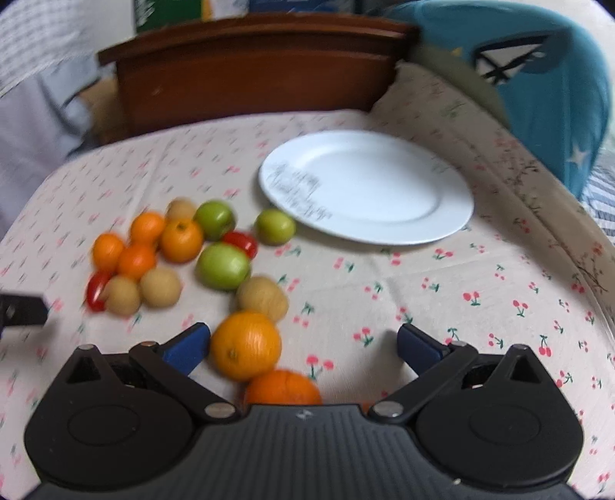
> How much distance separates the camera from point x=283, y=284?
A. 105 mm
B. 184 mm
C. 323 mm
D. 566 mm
B
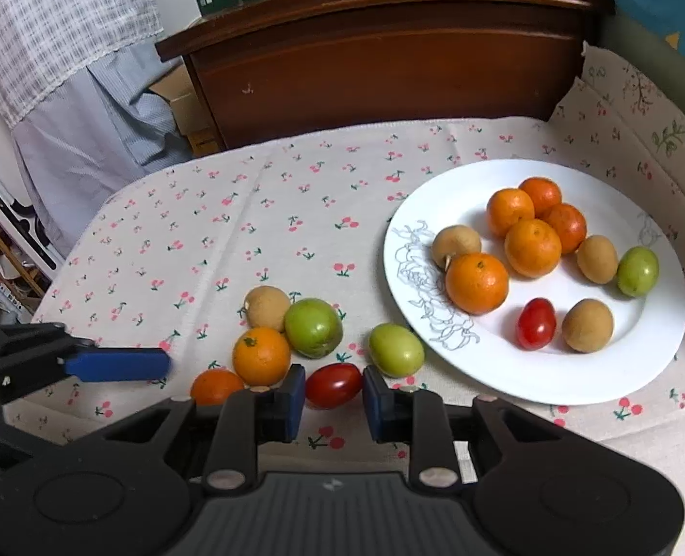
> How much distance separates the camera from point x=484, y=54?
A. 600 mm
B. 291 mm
B
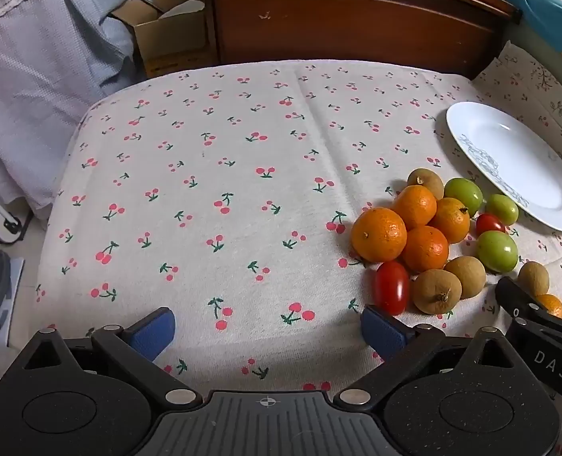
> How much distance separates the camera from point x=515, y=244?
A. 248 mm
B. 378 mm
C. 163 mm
C
